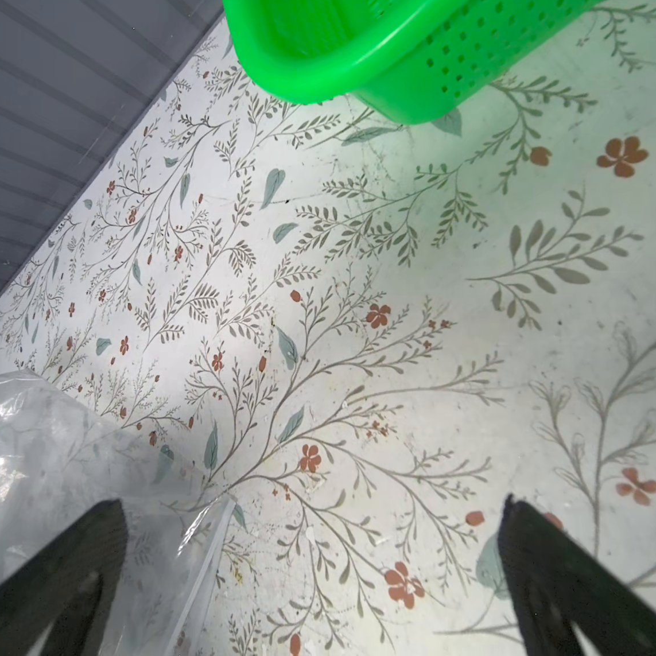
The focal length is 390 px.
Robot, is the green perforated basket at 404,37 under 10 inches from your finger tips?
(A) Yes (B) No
(A) Yes

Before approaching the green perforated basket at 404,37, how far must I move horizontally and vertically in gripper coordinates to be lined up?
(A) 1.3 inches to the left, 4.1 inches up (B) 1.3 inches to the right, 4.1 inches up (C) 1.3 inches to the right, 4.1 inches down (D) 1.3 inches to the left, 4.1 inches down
(B) 1.3 inches to the right, 4.1 inches up

